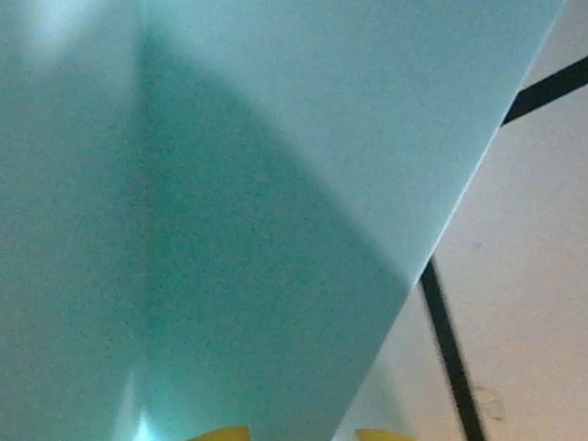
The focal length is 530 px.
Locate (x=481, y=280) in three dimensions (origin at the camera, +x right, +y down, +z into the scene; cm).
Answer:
(3.1, 1.0, 8.8)

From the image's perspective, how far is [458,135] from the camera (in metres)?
0.082

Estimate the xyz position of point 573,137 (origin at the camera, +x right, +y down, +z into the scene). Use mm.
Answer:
(42, -12, 80)

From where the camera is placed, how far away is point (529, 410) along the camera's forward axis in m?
0.081

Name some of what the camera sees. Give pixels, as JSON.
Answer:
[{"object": "light-blue paper", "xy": [133, 203]}]

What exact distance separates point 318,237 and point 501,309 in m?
0.032

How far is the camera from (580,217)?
7.9 cm

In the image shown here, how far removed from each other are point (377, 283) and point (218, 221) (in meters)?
0.031

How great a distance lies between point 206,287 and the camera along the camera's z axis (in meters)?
0.099

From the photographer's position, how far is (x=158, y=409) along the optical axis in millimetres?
106

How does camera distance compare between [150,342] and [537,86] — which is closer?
[537,86]

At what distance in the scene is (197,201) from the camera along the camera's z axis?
0.320ft

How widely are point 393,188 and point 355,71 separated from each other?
1.9cm

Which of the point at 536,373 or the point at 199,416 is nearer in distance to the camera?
the point at 536,373

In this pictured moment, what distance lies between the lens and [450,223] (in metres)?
0.092

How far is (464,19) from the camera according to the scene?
0.078 meters
